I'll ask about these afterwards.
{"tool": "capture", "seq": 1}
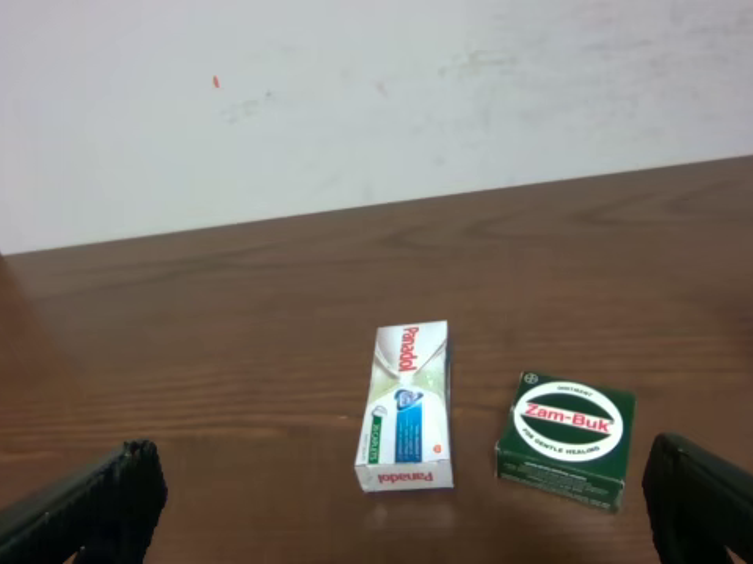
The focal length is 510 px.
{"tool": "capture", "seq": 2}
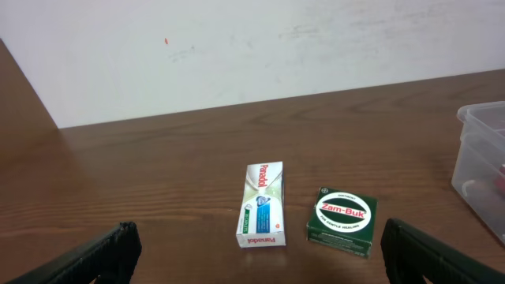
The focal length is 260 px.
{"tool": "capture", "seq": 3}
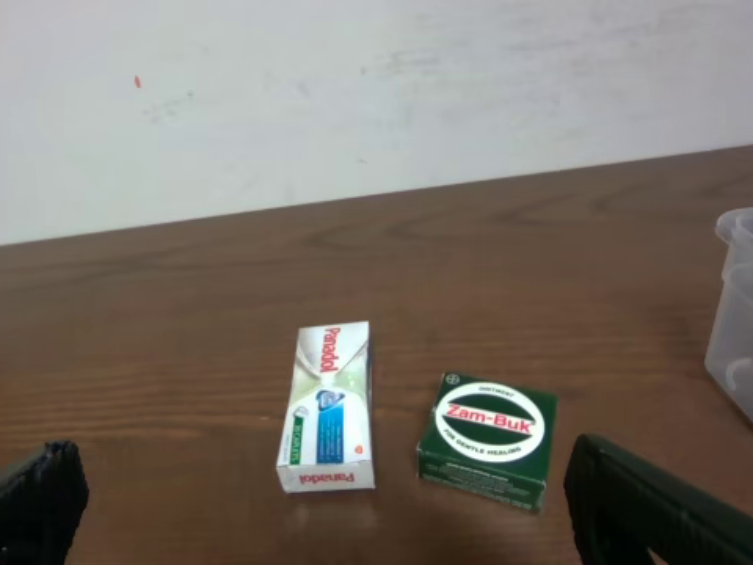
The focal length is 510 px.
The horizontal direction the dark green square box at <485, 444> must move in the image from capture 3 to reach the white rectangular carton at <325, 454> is left.
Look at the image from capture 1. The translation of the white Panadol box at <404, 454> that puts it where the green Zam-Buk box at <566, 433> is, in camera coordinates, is 8.5 centimetres right, 1.2 centimetres up and 0.4 centimetres back.
